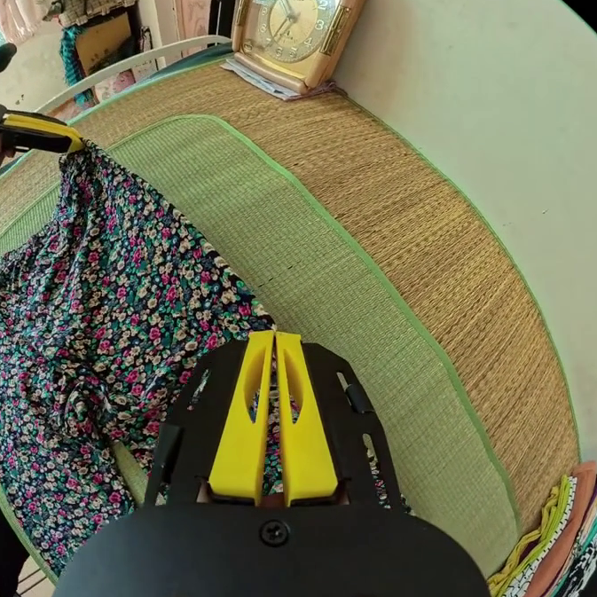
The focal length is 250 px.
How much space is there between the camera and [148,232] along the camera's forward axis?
253 mm

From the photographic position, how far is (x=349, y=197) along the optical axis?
0.331 m

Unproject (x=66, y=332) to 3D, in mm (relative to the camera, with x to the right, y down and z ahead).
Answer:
(-256, 26, 201)

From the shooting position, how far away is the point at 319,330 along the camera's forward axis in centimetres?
26.3

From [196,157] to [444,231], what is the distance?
375 millimetres

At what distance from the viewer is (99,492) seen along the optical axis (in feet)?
0.506

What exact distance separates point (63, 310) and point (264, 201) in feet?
0.928

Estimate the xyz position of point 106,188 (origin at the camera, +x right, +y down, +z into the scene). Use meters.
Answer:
(-0.259, -0.167, 0.272)

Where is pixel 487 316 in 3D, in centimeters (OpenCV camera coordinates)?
(26.7, 1.3, 30.0)

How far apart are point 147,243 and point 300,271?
177 mm

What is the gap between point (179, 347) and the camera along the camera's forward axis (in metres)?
0.229

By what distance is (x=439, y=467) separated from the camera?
0.227 metres

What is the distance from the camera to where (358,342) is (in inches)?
10.41

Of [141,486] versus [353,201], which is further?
[353,201]

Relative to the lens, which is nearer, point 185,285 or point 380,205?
point 185,285

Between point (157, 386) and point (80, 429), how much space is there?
4.00 inches

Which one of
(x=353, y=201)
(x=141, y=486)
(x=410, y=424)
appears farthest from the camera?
(x=353, y=201)

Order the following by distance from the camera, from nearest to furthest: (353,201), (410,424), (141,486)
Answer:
(141,486) → (410,424) → (353,201)

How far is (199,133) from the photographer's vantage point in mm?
345

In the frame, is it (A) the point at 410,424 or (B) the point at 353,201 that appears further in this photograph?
(B) the point at 353,201

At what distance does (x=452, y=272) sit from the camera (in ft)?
1.034

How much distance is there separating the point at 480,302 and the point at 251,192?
0.341 metres

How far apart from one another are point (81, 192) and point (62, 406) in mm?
298
